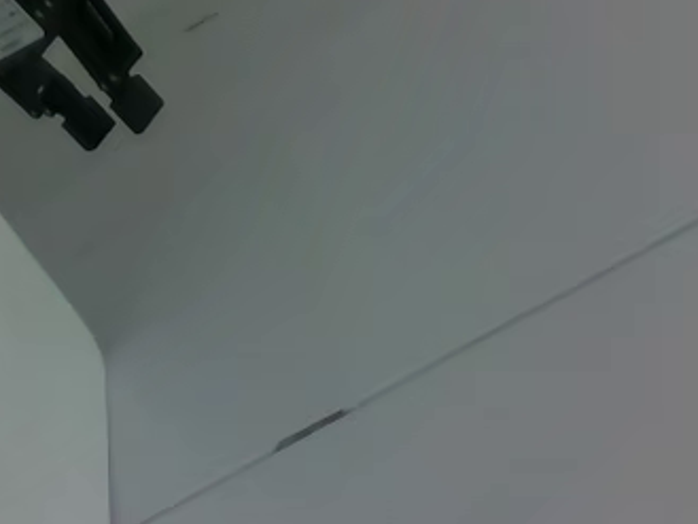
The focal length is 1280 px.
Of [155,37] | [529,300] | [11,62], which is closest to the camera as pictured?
[11,62]

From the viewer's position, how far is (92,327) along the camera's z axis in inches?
39.27

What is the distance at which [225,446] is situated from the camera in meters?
0.783

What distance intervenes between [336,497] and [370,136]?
382mm

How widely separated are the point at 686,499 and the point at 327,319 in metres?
0.305

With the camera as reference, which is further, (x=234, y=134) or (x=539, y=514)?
(x=234, y=134)

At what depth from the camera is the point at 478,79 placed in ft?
3.257

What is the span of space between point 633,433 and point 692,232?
0.146 m

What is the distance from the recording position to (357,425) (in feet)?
2.416

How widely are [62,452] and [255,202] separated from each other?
289 mm

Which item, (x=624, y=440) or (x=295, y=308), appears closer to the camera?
(x=624, y=440)

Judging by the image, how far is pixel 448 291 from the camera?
794 mm

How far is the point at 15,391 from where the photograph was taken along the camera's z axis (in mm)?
798

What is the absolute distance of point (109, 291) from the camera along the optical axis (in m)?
1.029

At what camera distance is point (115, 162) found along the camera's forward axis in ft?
4.053

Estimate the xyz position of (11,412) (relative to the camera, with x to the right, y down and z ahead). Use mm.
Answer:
(-206, 92, 774)

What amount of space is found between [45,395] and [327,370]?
0.192 metres

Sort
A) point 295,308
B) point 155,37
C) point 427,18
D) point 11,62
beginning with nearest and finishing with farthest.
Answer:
1. point 11,62
2. point 295,308
3. point 427,18
4. point 155,37

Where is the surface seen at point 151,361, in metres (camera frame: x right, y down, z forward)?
(-0.140, 0.071, 0.906)

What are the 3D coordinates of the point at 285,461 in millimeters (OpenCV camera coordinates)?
(-37, 115, 744)

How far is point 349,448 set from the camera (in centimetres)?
72.6

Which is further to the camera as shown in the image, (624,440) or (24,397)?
(24,397)

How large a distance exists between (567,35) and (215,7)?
1.900 ft
